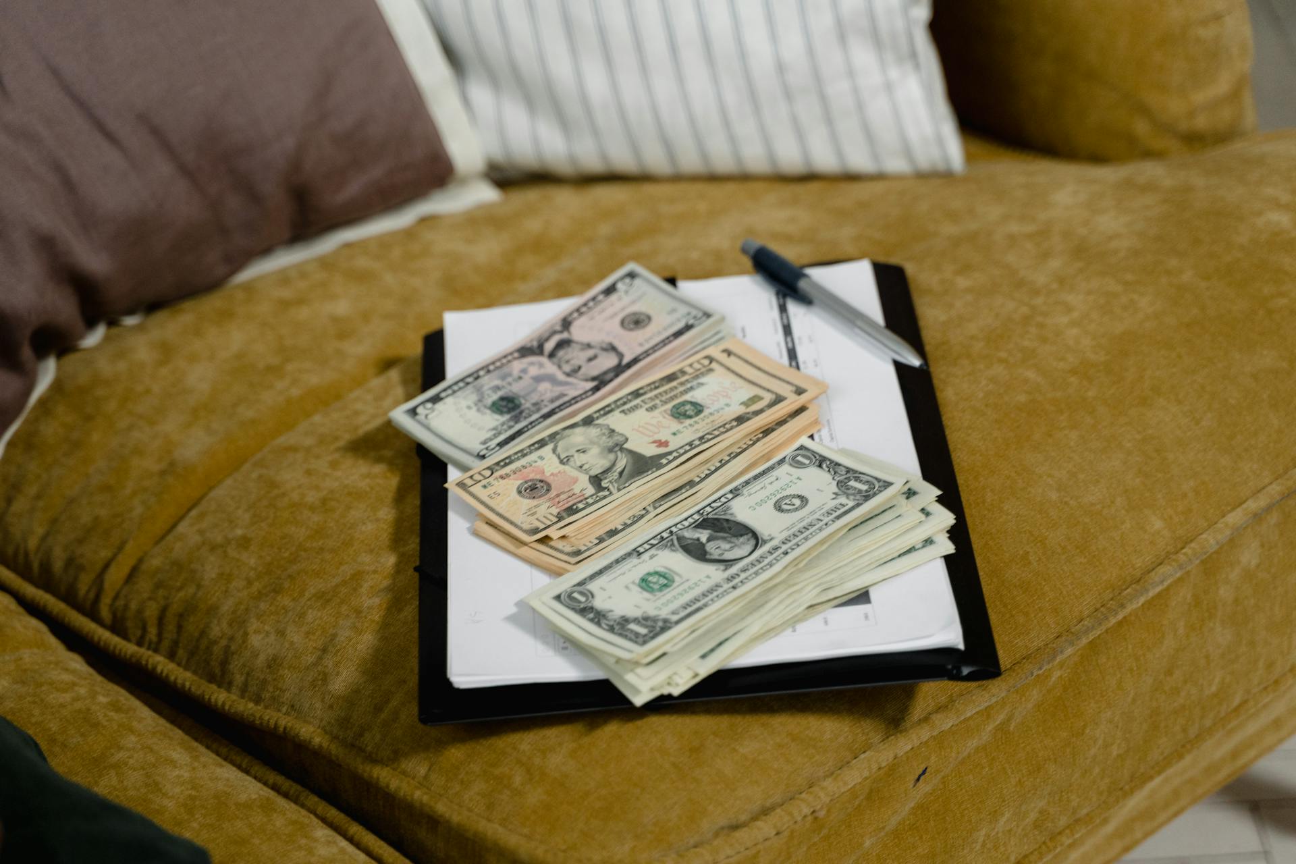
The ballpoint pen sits 89.5 centimetres from the camera.
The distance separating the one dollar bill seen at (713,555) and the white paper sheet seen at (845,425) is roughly 11.8 centimetres.
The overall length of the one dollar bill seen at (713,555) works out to 15.9 centimetres.
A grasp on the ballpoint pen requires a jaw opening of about 0.9 centimetres.
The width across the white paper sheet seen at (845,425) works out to 21.6 centimetres.
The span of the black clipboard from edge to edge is 23.4 centimetres.
